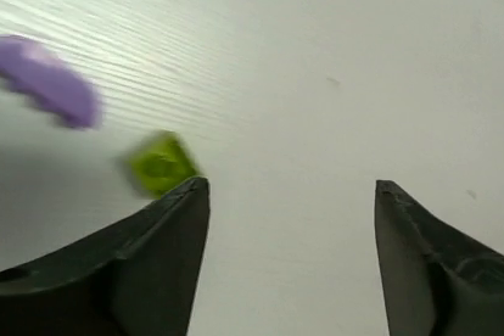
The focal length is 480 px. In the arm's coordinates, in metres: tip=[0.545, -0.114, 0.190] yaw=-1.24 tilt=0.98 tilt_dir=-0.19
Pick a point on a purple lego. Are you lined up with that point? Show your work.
Purple lego: at (33, 73)
Going straight down, the gripper lands at: (136, 146)
Gap right in the image ≈ -0.056 m
Gap up in the image ≈ 0.040 m
Image right, in the arm's axes = (cos(yaw), sin(yaw)) = (cos(-1.24), sin(-1.24)) = (0.325, -0.946)
Image up, in the arm's axes = (-sin(yaw), cos(yaw)) = (0.946, 0.325)
Move = gap right × image right + gap up × image up = -0.056 × (0.325, -0.946) + 0.040 × (0.946, 0.325) = (0.020, 0.066) m
Goal = tip + move = (0.545, -0.114) + (0.020, 0.066) = (0.565, -0.048) m
Distance to move = √(0.020² + 0.066²) = 0.069 m
Lined up (within 0.02 m)? 0.069 ≥ 0.02, so no
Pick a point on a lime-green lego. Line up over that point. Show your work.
Lime-green lego: at (163, 162)
Going straight down, the gripper lands at: (136, 146)
Gap right in the image ≈ 0.011 m
Gap up in the image ≈ -0.009 m
Image right, in the arm's axes = (cos(yaw), sin(yaw)) = (cos(-1.24), sin(-1.24)) = (0.325, -0.946)
Image up, in the arm's axes = (-sin(yaw), cos(yaw)) = (0.946, 0.325)
Move = gap right × image right + gap up × image up = 0.011 × (0.325, -0.946) + (-0.009) × (0.946, 0.325) = (-0.005, -0.013) m
Goal = tip + move = (0.545, -0.114) + (-0.005, -0.013) = (0.540, -0.127) m
Distance to move = √((-0.005)² + (-0.013)²) = 0.014 m
Lined up before moving (within 0.02 m)? 0.014 < 0.02, so yes
